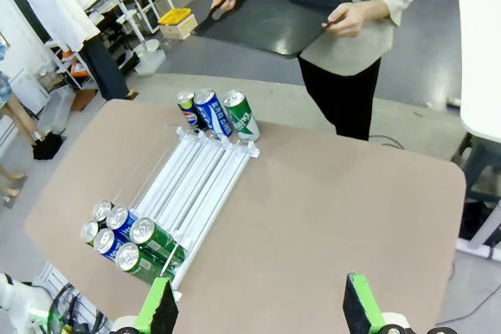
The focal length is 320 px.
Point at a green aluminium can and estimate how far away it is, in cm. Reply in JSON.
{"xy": [236, 104], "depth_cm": 65.4}
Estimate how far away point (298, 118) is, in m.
2.00
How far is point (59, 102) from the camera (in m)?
2.70
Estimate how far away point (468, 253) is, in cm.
127.9
